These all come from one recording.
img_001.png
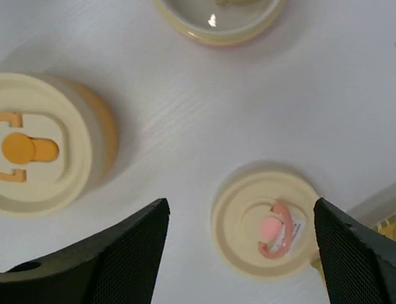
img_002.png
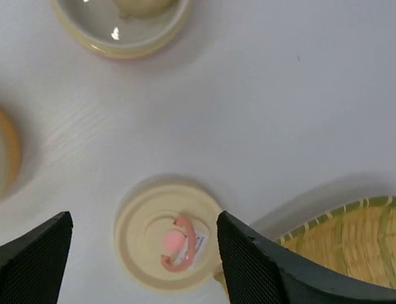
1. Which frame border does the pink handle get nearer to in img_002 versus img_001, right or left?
left
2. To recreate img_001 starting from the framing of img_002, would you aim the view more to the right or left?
left
